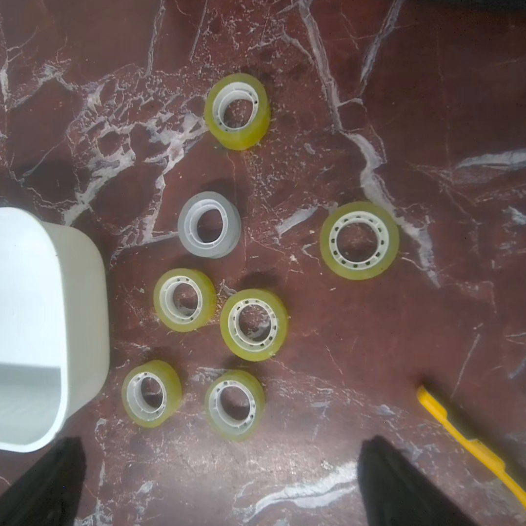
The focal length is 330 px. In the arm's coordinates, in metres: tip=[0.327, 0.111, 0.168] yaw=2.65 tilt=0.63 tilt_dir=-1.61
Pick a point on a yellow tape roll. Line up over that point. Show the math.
Yellow tape roll: pixel (238, 86)
Going straight down, the gripper lands at: (287, 361)
Gap right in the picture ≈ -0.030 m
Gap up in the picture ≈ 0.192 m
Picture right, in the arm's axes = (cos(yaw), sin(yaw)) = (cos(2.65), sin(2.65)) = (-0.882, 0.472)
Picture up, in the arm's axes = (-sin(yaw), cos(yaw)) = (-0.472, -0.882)
Move = gap right × picture right + gap up × picture up = -0.030 × (-0.882, 0.472) + 0.192 × (-0.472, -0.882) = (-0.064, -0.184) m
Goal = tip + move = (0.327, 0.111) + (-0.064, -0.184) = (0.263, -0.073) m
Distance to move = √((-0.064)² + (-0.184)²) = 0.195 m
Lined up already (within 0.02 m)? 0.195 ≥ 0.02, so no
